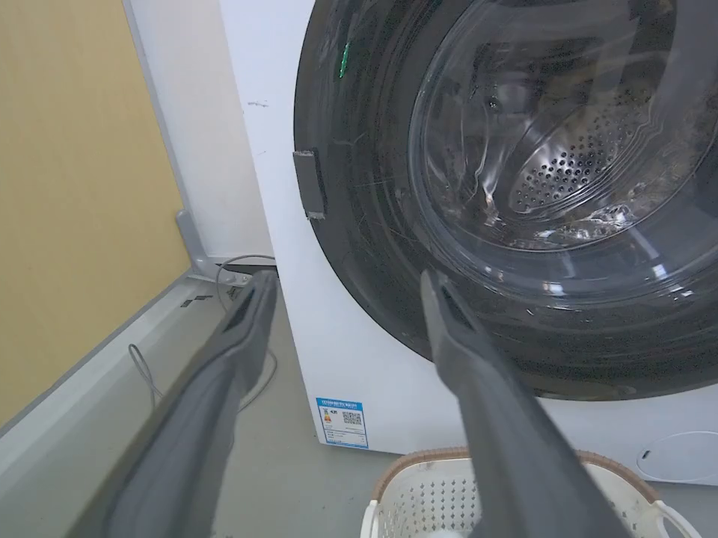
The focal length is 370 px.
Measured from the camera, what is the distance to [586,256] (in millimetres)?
382

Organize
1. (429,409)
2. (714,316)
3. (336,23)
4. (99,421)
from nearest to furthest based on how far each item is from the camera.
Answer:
(336,23), (714,316), (429,409), (99,421)

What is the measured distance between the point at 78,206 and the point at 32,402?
39.4 centimetres

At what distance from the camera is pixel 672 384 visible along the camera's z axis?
0.35 metres

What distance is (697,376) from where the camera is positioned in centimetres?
33.9

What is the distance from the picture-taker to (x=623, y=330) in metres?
0.35

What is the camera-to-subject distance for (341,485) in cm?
57.3

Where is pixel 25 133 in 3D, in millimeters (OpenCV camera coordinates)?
(-600, -243, 617)

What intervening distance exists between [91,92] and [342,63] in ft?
2.42

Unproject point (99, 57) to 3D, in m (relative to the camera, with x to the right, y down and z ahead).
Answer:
(-0.550, -0.447, 0.731)

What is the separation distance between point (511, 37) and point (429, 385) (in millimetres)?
390

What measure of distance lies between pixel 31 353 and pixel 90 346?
0.414 feet

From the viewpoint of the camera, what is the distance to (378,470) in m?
0.58

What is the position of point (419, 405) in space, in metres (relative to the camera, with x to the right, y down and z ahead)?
(0.081, 0.186, 0.500)

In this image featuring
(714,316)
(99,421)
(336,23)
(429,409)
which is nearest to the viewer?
(336,23)

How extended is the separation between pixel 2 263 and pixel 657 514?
992 mm

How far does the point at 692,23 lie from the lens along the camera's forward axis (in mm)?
261

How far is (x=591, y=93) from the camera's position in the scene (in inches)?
12.38

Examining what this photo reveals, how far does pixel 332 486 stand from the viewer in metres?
0.57

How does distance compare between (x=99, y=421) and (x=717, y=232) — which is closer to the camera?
(x=717, y=232)

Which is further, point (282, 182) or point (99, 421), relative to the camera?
point (99, 421)

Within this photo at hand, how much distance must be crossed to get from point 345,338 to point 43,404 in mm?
687
